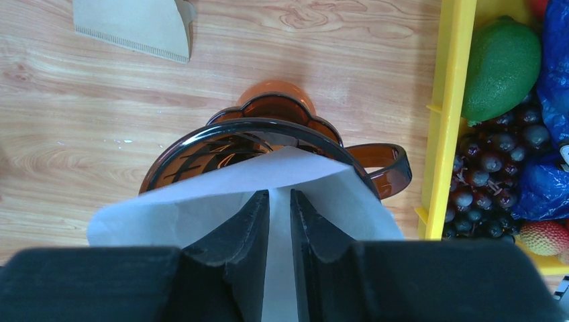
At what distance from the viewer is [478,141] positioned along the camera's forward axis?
0.280 meters

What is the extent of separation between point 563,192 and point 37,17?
52.6cm

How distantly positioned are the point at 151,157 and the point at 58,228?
17.5cm

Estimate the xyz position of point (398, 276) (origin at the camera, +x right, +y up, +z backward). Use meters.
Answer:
(0.013, -0.013, -0.031)

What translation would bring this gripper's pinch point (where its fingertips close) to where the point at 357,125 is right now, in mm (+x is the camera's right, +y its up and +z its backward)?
(89, 55, -166)

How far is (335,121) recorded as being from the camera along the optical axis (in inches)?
12.37

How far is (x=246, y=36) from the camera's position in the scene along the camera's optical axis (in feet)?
0.929

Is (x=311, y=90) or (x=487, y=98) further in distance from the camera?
(x=311, y=90)

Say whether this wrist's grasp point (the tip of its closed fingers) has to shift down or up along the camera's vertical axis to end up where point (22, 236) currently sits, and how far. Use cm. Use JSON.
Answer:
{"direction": "down", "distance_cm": 8.5}

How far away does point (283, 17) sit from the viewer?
0.276m

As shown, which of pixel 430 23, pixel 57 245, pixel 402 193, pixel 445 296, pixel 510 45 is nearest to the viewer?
pixel 445 296

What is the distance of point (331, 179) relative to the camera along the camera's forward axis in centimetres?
11.2

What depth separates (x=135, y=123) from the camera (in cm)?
31.9

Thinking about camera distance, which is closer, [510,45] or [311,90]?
[510,45]

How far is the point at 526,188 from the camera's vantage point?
11.10 inches

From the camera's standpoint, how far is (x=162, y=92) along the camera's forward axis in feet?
1.001

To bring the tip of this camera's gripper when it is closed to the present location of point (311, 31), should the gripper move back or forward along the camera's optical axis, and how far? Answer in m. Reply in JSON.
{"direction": "forward", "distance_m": 0.131}

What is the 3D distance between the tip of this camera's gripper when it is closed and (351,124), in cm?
19.4

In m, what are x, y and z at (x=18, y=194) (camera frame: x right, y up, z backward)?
(-0.329, -0.044, -0.357)

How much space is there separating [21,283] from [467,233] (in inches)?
15.17

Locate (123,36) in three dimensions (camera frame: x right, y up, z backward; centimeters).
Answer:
(-15.7, 12.1, -28.2)

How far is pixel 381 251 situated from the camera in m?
0.033

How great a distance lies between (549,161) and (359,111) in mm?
175

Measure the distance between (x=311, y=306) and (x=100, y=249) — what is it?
5.0 centimetres

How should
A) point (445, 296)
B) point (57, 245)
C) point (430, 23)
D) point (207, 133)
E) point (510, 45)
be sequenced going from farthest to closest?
point (57, 245) → point (430, 23) → point (510, 45) → point (207, 133) → point (445, 296)

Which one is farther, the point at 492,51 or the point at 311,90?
the point at 311,90
